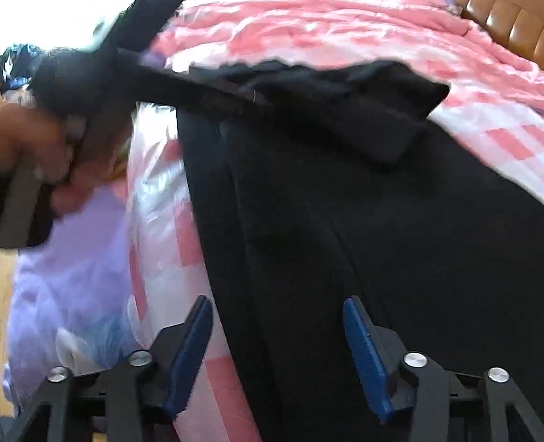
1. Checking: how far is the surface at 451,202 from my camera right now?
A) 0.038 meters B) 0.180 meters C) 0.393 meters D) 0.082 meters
B
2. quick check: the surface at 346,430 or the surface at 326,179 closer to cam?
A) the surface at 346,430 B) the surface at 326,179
A
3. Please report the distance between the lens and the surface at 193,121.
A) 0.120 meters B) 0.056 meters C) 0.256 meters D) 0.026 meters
C
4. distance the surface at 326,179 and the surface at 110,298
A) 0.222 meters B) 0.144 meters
A
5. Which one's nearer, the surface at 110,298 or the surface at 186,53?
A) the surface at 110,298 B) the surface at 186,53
A
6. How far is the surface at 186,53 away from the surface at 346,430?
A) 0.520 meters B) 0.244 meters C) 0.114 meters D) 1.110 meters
A
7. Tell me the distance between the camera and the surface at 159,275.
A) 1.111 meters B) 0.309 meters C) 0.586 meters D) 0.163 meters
D
